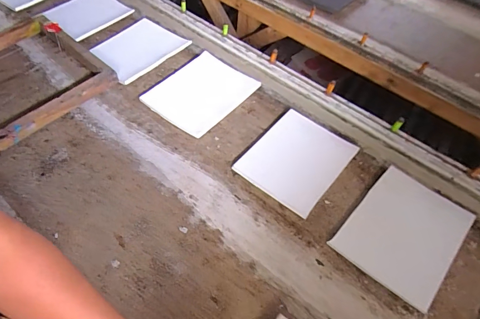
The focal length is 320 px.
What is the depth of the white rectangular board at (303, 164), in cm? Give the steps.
Edges: (321, 126), (267, 194)
Actual size ≈ 21.9 cm
Apparent size = √((321 - 267)² + (194 - 126)²) = 87 px
Depth = focal length · actual size / apparent size = 320 · 21.9 / 87 = 80.6 cm
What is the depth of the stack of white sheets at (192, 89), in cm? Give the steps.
Edges: (139, 99), (260, 83)
Actual size ≈ 35.5 cm
Apparent size = √((260 - 139)² + (99 - 83)²) = 122 px
Depth = focal length · actual size / apparent size = 320 · 35.5 / 122 = 93.1 cm
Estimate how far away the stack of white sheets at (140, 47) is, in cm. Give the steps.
Edges: (120, 83), (190, 40)
Actual size ≈ 26.5 cm
Apparent size = √((190 - 120)² + (83 - 40)²) = 82 px
Depth = focal length · actual size / apparent size = 320 · 26.5 / 82 = 103.4 cm
